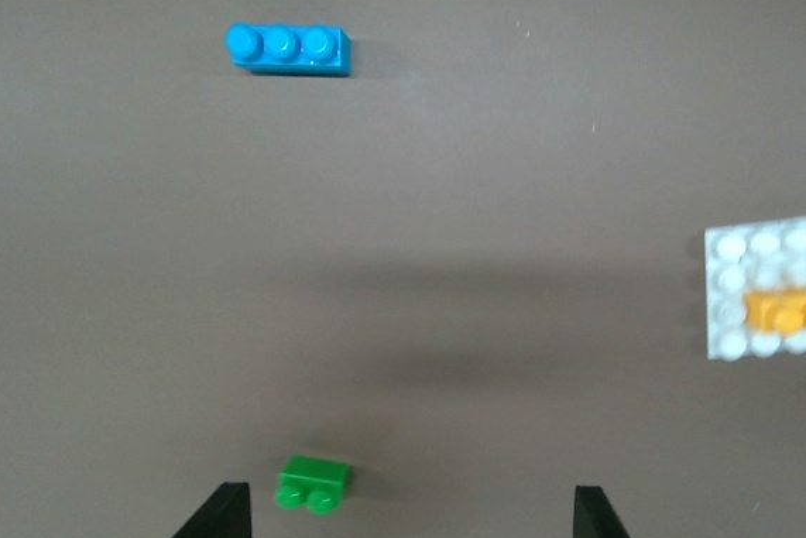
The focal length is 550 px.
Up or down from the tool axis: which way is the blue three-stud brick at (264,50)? Move the gripper up.
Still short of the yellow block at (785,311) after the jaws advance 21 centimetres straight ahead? yep
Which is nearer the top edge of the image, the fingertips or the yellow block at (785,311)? The yellow block at (785,311) is nearer the top of the image than the fingertips.
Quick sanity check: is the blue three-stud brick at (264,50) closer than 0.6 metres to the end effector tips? yep
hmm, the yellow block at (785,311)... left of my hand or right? Pretty sure it's right.
